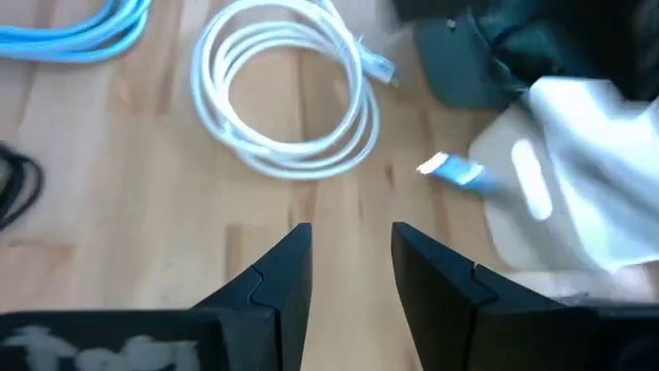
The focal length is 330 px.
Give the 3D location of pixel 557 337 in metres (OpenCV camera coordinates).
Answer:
(0.029, 0.019, 0.041)

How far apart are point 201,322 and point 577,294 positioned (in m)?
0.345

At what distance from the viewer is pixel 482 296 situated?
61 millimetres

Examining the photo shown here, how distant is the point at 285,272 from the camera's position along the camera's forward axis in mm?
71

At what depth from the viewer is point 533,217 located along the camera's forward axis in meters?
0.228

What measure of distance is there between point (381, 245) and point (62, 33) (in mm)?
272

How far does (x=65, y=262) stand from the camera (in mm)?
197

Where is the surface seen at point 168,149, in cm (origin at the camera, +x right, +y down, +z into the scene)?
(-11.3, -2.5, 23.6)

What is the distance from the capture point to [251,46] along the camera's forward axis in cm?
28.1

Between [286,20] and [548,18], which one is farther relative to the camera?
[286,20]

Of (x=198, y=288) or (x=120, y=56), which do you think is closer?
(x=198, y=288)

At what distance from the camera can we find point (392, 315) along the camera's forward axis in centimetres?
23.8

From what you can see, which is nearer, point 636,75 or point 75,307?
point 636,75

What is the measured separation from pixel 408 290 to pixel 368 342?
0.158 meters

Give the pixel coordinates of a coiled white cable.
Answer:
(288, 98)

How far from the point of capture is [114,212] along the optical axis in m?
0.213

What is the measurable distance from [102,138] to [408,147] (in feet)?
0.764

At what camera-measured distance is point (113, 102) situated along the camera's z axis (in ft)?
0.776
